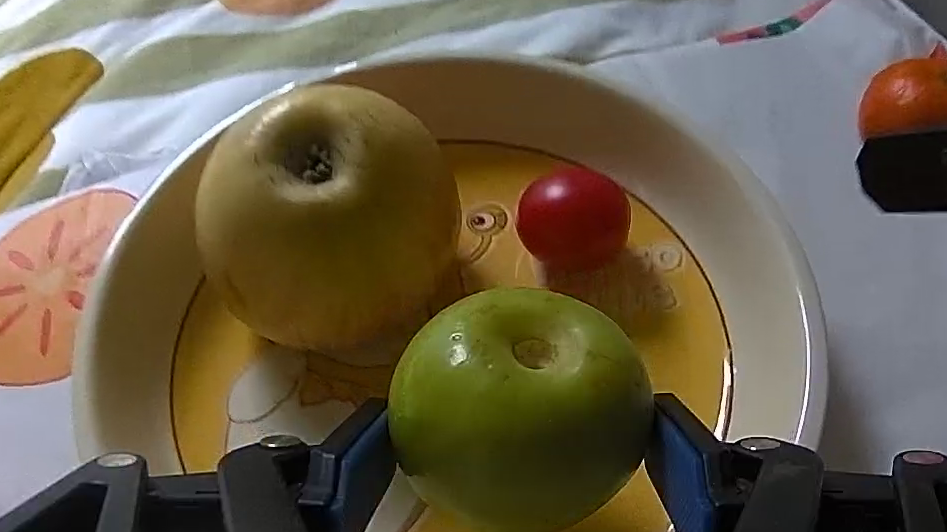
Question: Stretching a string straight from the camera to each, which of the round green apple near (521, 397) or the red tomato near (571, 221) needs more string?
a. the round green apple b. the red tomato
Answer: b

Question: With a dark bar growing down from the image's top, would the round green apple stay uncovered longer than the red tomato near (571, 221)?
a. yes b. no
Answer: a

